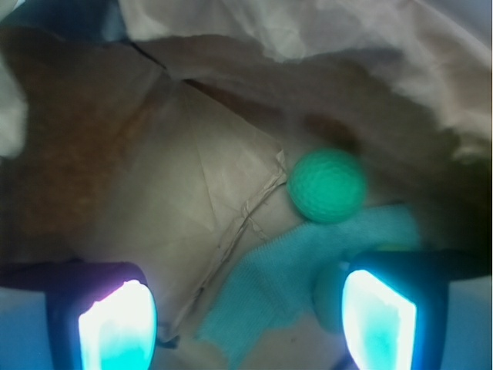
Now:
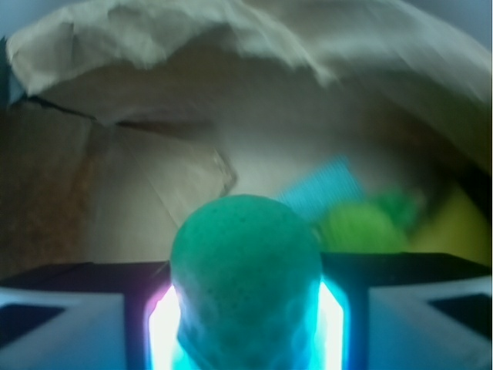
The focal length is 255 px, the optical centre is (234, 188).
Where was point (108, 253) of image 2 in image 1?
[134, 207]
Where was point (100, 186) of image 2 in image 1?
[146, 139]
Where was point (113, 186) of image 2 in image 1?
[159, 142]
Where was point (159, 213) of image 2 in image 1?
[198, 186]
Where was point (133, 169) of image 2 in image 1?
[185, 133]
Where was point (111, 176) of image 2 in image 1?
[160, 131]
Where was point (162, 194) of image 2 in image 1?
[207, 168]
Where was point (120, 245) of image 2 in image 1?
[148, 204]
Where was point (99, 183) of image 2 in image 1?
[146, 135]
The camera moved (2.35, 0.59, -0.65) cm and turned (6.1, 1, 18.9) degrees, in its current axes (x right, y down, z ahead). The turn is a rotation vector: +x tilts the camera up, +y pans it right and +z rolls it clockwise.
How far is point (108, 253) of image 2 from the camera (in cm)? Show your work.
Same point in image 1: (134, 207)
Lens distortion: small
With the camera's turn undone = (134, 207) rotated by (-6.1, -1, -18.9) degrees = (143, 268)
Shift in x = 143 - 108 = 35 px
Pixels from centre = 143 - 234 = -91 px
Depth = (focal length * move right - pixels from centre * move ahead) / shift = (255 * 2.35 - (-91) * (-0.65)) / 35 = (599.25 - 59.15) / 35 = 540.1 / 35 = 15.4 cm
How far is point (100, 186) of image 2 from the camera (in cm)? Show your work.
Same point in image 1: (146, 139)
Lens distortion: small
With the camera's turn undone = (146, 139) rotated by (-6.1, -1, -18.9) degrees = (135, 198)
Shift in x = 135 - 100 = 35 px
Pixels from centre = 135 - 234 = -99 px
Depth = (focal length * move right - pixels from centre * move ahead) / shift = (255 * 2.35 - (-99) * (-0.65)) / 35 = (599.25 - 64.35) / 35 = 534.9 / 35 = 15.3 cm
